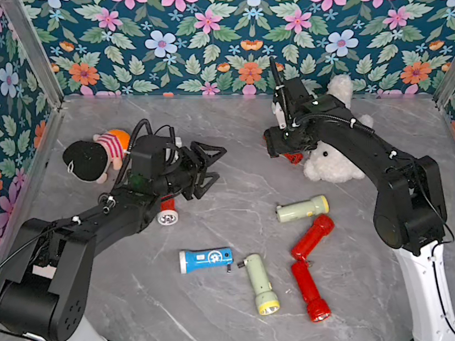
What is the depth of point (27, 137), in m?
1.13
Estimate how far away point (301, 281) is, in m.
0.86
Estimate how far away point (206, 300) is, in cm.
85.8
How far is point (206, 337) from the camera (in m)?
0.81
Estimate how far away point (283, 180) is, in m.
1.04
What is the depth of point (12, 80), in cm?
104.9
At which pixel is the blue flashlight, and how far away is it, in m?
(187, 260), 0.862 m
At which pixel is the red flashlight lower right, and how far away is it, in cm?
(318, 309), 80.6 cm
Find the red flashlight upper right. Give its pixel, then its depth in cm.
(323, 225), 92.6 cm
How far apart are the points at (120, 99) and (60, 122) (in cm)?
18.6
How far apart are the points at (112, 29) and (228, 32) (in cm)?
30.9
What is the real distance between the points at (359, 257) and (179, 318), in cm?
41.9
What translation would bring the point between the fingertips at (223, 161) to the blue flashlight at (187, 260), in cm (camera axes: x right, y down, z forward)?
-7.6, 20.9, -2.7
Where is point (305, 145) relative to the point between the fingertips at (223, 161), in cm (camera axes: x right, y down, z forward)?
18.8, -3.5, 3.7
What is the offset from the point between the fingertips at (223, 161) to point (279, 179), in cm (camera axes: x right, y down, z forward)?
14.3, 5.4, 15.0
